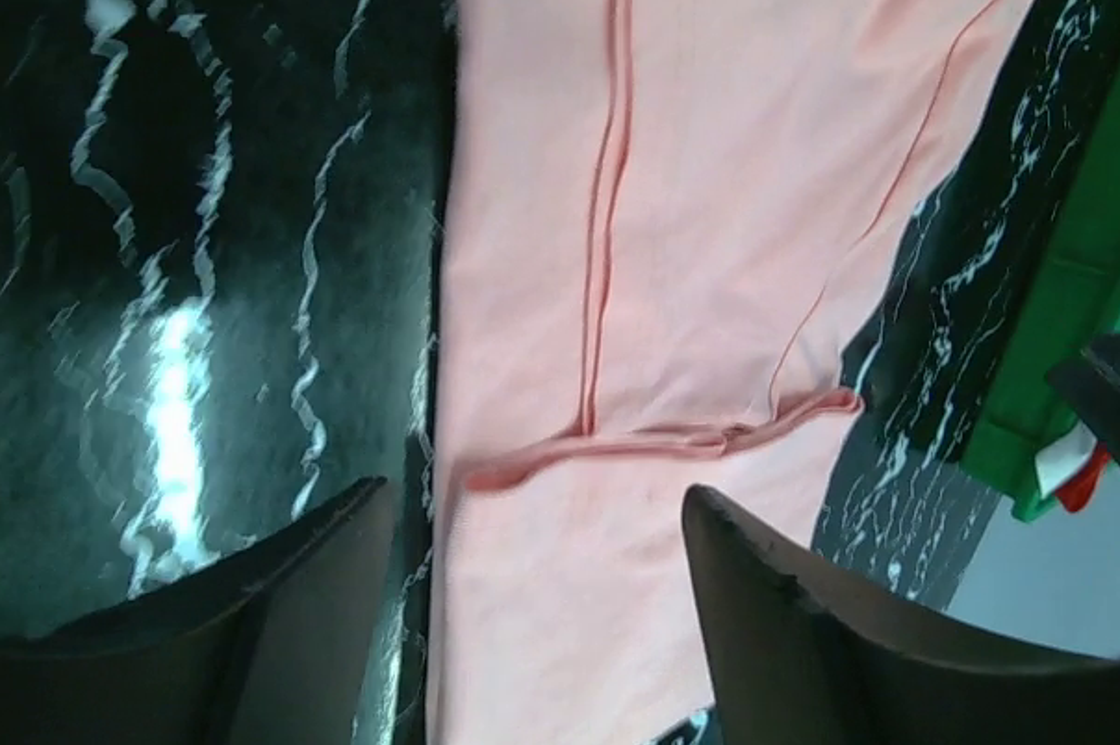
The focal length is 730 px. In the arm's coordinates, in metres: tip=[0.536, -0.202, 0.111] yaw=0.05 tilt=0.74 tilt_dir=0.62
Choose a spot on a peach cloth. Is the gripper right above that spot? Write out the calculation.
Peach cloth: pixel (705, 134)
Spot straight below the gripper: (352, 346)
Error right in the image ≈ 0.133 m
Error up in the image ≈ 0.050 m
Image right, in the arm's axes = (cos(yaw), sin(yaw)) = (cos(0.05), sin(0.05)) = (0.999, 0.050)
Image up, in the arm's axes = (-sin(yaw), cos(yaw)) = (-0.050, 0.999)
Move = error right · image right + error up · image up = 0.133 · (0.999, 0.050) + 0.050 · (-0.050, 0.999) = (0.130, 0.057) m
Goal = tip + move = (0.536, -0.202) + (0.130, 0.057) = (0.666, -0.145) m
Length of the move = √(0.130² + 0.057²) = 0.142 m
Lined up (within 0.02 m)? 0.142 ≥ 0.02, so no
